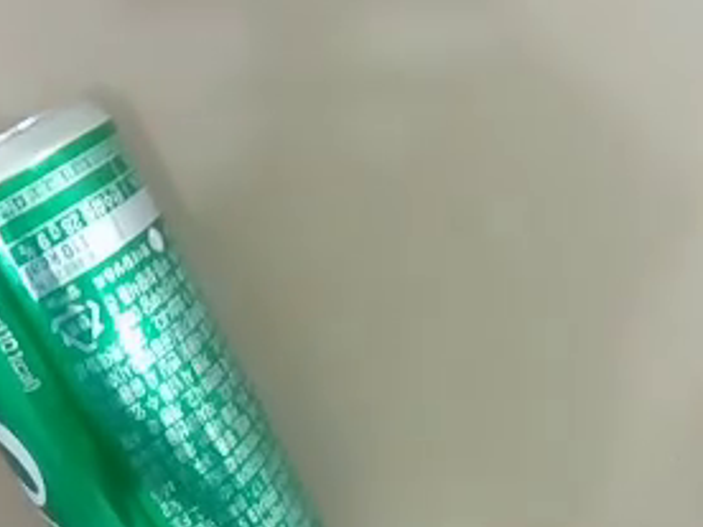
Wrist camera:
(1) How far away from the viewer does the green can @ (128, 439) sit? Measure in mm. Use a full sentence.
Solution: Measured from the camera, the green can @ (128, 439) is 164 mm away.
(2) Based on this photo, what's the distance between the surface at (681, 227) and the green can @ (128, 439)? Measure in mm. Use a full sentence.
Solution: The green can @ (128, 439) lies at a distance from the surface at (681, 227) of about 147 mm.
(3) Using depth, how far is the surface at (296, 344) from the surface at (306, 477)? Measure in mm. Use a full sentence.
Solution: The estimated distance from the surface at (306, 477) to the surface at (296, 344) is 35 mm.
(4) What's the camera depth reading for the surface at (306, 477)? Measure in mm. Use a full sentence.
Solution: The distance from the camera to the surface at (306, 477) is 224 mm.
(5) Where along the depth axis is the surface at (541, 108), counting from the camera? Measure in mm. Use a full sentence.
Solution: Along the camera's viewing axis, the surface at (541, 108) is 213 mm out.
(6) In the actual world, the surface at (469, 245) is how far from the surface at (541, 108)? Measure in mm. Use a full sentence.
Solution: Measured point to point, the surface at (469, 245) and the surface at (541, 108) are 37 mm apart.
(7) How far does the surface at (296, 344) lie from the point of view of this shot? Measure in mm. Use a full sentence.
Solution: The distance from the camera to the surface at (296, 344) is 216 mm.
